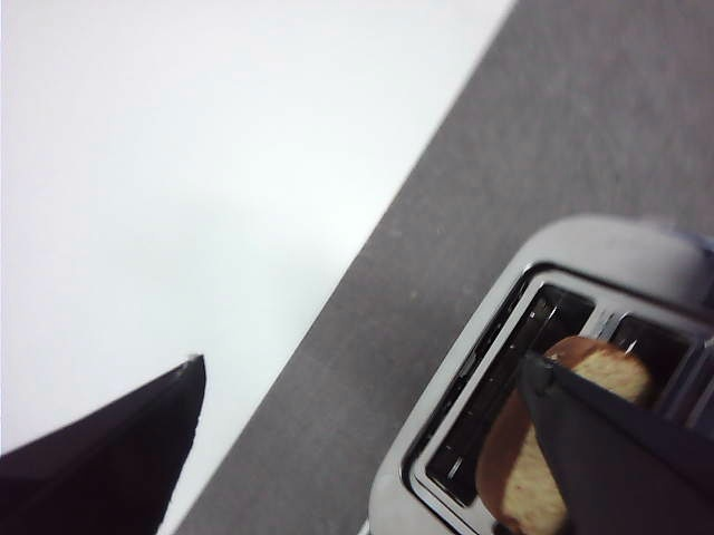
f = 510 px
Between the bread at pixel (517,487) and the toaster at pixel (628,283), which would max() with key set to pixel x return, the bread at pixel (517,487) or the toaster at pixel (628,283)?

the toaster

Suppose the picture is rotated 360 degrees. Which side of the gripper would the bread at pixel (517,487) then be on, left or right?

right

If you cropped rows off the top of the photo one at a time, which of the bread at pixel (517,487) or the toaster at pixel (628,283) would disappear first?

the toaster

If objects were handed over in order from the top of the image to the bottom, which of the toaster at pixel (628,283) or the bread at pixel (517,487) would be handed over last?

the bread

